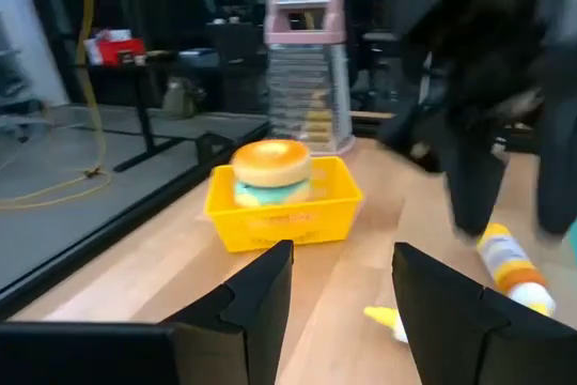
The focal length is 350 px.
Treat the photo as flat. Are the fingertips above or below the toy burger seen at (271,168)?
below

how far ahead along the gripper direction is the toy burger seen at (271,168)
227 millimetres

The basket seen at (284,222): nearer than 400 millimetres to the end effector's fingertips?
yes

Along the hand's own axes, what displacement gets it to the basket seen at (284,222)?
35 millimetres left, 86 millimetres down and 215 millimetres forward

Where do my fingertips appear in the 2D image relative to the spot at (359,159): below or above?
below

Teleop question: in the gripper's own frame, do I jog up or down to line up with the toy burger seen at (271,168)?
down

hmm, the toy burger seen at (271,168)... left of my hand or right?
left

